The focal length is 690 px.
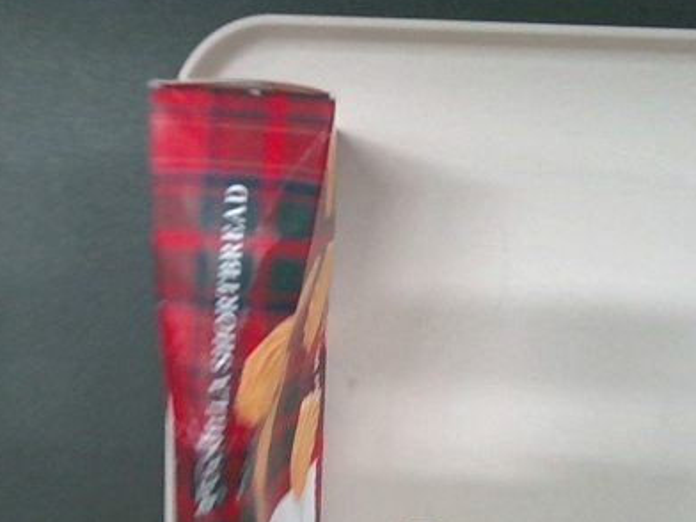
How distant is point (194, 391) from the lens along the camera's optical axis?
148 mm

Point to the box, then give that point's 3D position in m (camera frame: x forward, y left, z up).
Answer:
(245, 405), at (0.149, 0.023, -0.032)

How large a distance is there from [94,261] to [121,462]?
0.261 feet

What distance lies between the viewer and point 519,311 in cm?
26.0

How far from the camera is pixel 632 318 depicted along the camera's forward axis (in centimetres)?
26.3

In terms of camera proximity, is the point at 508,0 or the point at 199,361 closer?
the point at 199,361

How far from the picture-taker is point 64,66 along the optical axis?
0.807 feet

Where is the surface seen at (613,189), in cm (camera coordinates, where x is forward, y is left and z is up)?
(25.9, -9.4, 2.5)

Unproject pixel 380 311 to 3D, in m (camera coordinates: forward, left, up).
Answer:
(0.257, -0.012, -0.019)

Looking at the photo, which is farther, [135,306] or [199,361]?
[135,306]

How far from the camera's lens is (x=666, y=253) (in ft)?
0.859

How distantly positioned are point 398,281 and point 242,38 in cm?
10.2

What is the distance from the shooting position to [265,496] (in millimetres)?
160

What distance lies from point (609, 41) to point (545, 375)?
119 millimetres

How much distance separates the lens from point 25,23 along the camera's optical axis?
24.4 cm

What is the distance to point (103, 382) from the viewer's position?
0.255m

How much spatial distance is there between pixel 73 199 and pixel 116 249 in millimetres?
24
